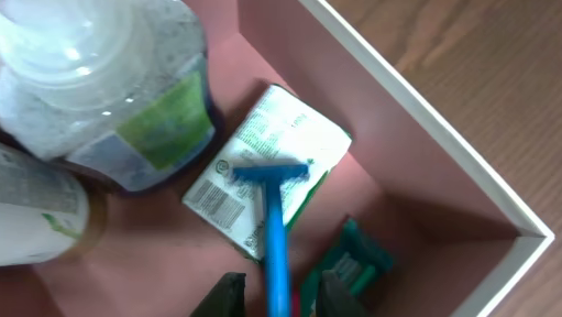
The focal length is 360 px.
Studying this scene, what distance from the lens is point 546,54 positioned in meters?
0.260

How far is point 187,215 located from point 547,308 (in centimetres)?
21.9

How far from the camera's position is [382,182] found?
214mm

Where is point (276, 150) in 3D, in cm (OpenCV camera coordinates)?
(-0.2, -0.4, 19.2)

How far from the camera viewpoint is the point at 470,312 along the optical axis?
0.124 metres

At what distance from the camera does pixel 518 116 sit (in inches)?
9.62

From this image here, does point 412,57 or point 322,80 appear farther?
point 412,57

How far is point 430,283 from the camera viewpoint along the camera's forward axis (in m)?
0.167

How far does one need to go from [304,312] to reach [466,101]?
0.175 meters

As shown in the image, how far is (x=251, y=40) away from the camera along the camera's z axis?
23.3 cm

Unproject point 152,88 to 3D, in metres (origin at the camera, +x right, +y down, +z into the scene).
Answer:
(-0.046, -0.025, 0.125)

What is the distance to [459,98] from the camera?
246 millimetres

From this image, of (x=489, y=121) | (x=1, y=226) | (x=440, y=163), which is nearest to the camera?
(x=1, y=226)

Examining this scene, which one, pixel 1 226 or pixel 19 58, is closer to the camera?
pixel 19 58

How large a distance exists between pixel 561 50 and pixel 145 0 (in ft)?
0.936

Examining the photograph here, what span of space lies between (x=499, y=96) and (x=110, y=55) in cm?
24.7

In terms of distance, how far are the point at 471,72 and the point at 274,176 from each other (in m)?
0.167

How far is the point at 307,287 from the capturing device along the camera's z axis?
197 millimetres

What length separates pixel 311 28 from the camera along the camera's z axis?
16.4 centimetres

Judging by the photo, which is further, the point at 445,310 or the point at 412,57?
the point at 412,57

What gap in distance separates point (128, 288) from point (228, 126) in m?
0.112

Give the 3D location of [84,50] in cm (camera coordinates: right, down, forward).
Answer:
(-5.7, -3.1, 10.1)

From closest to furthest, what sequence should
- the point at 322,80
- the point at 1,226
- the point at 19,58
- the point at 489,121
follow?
1. the point at 19,58
2. the point at 1,226
3. the point at 322,80
4. the point at 489,121
